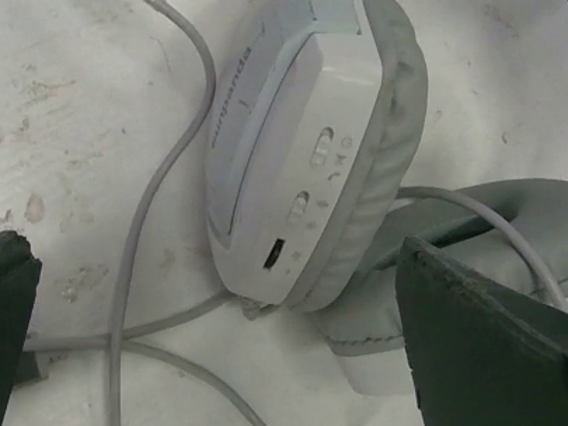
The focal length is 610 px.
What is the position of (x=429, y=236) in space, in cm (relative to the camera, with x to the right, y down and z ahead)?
(5.3, 0.8, 23.2)

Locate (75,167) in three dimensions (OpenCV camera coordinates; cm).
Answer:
(-8.2, -1.8, 23.0)

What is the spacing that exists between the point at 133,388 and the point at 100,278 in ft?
0.146

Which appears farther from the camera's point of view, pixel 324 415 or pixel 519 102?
pixel 519 102

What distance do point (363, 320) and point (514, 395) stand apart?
135 millimetres

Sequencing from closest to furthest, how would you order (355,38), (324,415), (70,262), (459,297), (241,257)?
(459,297) < (355,38) < (241,257) < (70,262) < (324,415)

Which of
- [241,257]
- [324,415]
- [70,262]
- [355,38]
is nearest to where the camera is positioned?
[355,38]

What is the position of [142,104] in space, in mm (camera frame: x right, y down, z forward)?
(-59, -45, 245)

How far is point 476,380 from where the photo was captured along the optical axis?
0.102m

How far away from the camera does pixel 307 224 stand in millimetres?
192

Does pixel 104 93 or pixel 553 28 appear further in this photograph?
pixel 553 28

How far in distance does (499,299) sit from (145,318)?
0.164 meters

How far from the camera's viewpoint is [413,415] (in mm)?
293

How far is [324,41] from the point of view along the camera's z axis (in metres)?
0.174

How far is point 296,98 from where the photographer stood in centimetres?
17.6

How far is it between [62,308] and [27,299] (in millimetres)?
88

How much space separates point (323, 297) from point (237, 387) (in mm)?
68

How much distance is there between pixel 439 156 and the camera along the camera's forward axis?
0.317m

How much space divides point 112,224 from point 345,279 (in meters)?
0.093

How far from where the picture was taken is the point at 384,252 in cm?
23.7

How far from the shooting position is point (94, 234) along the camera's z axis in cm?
23.1

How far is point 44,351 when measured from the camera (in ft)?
0.715

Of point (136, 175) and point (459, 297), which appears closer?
point (459, 297)
